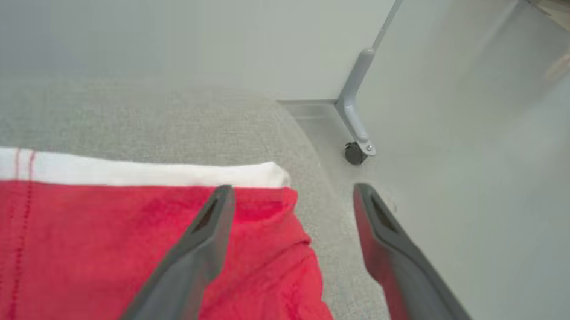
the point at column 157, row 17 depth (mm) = 548
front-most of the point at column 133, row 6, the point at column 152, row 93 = point at column 152, row 93
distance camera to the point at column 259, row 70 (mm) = 718
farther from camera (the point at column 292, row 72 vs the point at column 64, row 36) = point at column 292, row 72
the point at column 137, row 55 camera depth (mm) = 590
